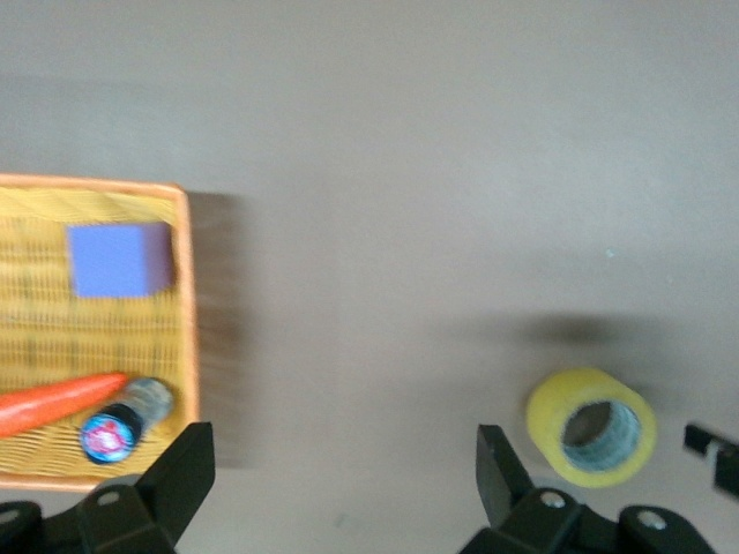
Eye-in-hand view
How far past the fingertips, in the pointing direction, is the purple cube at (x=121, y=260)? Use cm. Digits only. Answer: 21.5
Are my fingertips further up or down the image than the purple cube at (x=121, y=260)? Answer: down
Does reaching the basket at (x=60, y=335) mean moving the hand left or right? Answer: left
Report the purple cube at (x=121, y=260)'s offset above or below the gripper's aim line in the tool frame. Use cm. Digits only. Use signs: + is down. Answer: -6.2
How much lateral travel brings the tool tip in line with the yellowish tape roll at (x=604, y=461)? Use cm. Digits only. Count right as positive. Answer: +23.5
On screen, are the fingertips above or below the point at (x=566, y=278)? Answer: below
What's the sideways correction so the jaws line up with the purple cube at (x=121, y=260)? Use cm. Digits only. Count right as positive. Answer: -20.1
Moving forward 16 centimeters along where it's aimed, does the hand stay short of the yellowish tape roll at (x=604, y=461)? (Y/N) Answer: Y
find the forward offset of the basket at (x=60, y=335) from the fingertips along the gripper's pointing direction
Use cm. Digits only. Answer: 28.2
